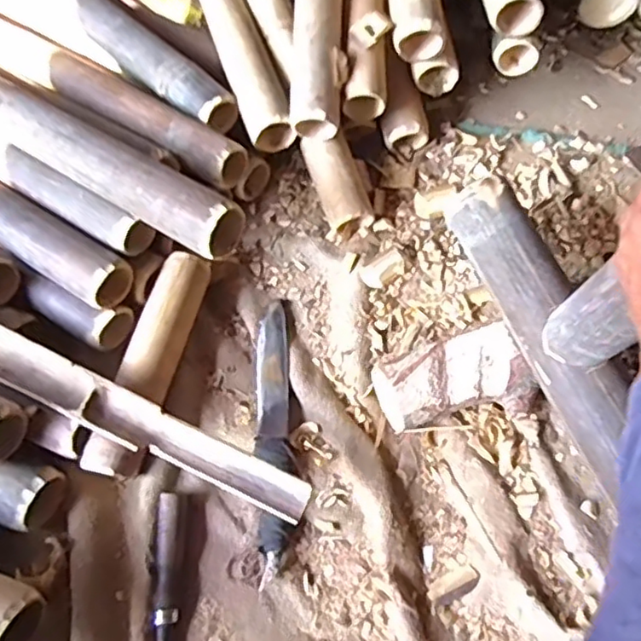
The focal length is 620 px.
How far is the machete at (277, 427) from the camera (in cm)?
62.4
